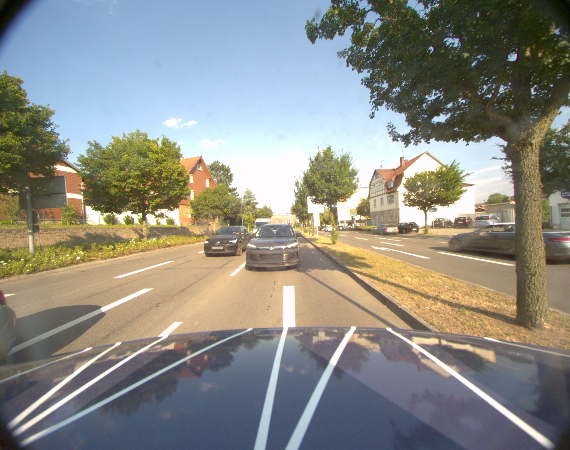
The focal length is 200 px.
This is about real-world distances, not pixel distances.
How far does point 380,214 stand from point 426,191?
18.4 meters

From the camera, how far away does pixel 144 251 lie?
13.0 metres

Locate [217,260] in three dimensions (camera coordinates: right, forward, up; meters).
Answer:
(-3.43, 10.05, -1.67)

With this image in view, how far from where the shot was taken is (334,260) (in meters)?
8.44

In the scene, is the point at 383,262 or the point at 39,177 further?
the point at 39,177

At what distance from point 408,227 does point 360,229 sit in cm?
1647

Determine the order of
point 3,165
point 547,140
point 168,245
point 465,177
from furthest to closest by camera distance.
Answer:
point 465,177
point 168,245
point 3,165
point 547,140

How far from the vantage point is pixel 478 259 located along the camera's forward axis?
8.32 m

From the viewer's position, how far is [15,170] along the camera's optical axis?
6912mm

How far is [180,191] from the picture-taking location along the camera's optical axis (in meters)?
15.6

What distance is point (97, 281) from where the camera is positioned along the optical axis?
6.61 m

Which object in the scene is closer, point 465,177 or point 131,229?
point 465,177

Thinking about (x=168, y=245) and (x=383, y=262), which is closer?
(x=383, y=262)

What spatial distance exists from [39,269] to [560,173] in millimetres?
24832

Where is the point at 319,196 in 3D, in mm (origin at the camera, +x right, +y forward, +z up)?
(2272, 13516, 2106)

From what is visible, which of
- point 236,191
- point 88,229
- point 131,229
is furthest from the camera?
point 236,191

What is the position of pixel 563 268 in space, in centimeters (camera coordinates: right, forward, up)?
(824, 594, -123)

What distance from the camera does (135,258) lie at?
449 inches

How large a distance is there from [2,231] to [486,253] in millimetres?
27937

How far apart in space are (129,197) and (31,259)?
7.81 m

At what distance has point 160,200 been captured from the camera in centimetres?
1570

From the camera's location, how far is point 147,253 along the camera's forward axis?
12637 millimetres

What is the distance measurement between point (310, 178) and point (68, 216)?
22.8m
